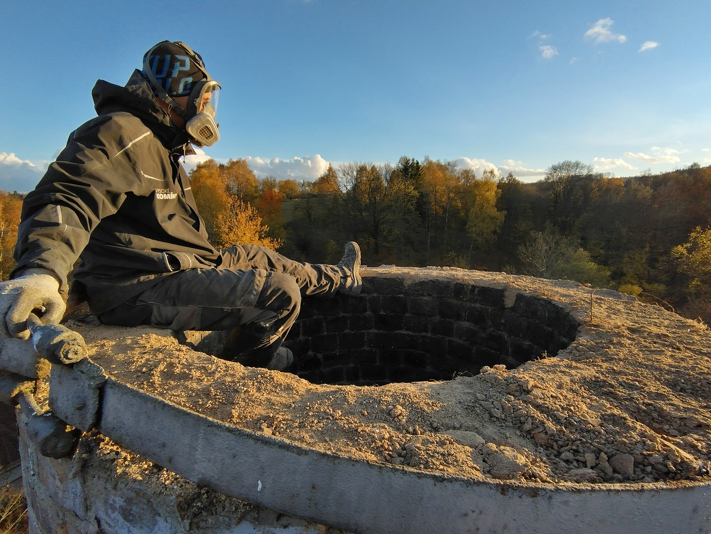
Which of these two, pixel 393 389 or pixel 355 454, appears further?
pixel 393 389

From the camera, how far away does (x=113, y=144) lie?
201cm

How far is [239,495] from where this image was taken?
1.31 meters

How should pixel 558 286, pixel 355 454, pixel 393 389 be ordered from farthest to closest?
pixel 558 286, pixel 393 389, pixel 355 454

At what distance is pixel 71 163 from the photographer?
182cm

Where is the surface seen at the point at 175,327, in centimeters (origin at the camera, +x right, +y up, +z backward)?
(-113, -38, -241)

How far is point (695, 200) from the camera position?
3339 cm

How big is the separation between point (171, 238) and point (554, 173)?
1616 inches

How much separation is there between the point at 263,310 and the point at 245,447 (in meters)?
1.50

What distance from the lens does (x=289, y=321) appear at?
113 inches

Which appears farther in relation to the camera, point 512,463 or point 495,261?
point 495,261

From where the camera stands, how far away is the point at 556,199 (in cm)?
3688

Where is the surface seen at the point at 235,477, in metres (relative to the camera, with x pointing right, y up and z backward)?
(-0.40, -0.71, -1.30)

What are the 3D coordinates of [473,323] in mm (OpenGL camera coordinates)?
(1222, -591, -4094)

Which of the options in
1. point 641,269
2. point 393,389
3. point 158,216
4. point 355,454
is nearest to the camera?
point 355,454

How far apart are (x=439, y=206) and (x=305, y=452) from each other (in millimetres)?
37907

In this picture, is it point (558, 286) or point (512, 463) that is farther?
point (558, 286)

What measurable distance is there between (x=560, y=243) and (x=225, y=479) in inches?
1198

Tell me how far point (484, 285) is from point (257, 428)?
3024mm

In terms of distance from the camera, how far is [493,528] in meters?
1.17

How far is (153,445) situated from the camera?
140 centimetres

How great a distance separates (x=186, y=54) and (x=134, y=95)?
54cm

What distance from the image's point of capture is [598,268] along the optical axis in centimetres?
2772
